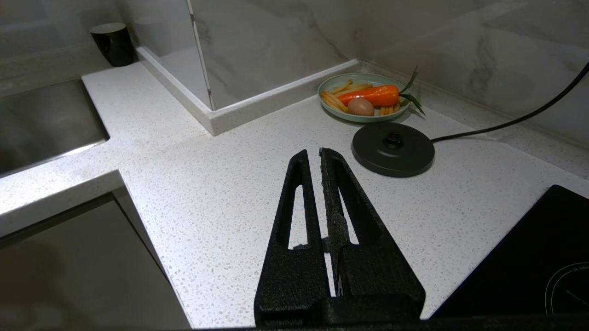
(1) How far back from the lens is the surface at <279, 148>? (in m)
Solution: It's 0.542 m away.
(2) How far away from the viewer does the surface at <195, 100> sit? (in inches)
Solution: 23.5 in, roughly.
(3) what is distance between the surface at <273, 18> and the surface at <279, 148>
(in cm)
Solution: I get 23.9 cm.
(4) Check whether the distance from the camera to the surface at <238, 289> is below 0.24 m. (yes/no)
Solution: no
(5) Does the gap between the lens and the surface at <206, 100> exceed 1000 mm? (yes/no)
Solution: no
